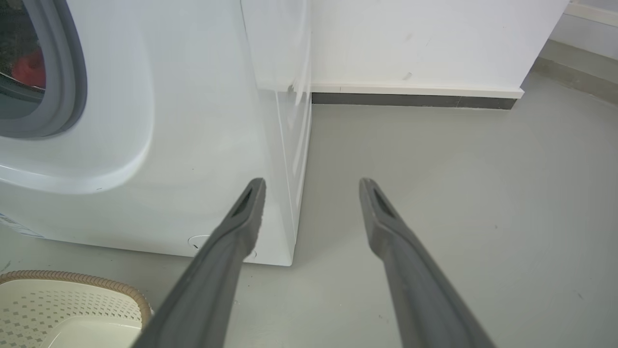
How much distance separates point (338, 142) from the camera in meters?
0.707

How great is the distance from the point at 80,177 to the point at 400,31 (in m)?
0.769

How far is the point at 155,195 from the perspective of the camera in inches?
11.43

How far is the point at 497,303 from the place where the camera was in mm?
405

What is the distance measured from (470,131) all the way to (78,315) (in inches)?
39.99

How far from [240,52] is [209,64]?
0.024 m

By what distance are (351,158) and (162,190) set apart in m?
0.485

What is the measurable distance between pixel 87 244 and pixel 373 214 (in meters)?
0.623

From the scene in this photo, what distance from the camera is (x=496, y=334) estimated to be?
0.374m

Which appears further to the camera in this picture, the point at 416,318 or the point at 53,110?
the point at 53,110

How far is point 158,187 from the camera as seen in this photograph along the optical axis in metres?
0.276

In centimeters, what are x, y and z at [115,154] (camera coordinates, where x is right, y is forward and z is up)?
(-22.2, 27.0, 1.9)

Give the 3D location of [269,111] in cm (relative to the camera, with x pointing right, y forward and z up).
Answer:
(-3.4, 21.3, 5.3)

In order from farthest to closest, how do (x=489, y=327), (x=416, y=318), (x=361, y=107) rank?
(x=361, y=107) > (x=489, y=327) > (x=416, y=318)

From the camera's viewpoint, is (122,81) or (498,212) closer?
(122,81)

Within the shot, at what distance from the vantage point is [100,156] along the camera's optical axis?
277 millimetres

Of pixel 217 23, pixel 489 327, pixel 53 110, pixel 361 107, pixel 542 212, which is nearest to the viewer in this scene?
pixel 217 23

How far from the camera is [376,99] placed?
2.662 feet

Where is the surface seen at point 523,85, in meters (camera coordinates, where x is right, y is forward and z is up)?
(0.823, 0.872, 0.323)

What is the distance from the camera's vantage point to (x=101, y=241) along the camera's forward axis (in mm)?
446

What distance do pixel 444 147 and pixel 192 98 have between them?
2.247 ft

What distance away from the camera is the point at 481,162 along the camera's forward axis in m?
0.627

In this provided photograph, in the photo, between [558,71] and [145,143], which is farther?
[558,71]
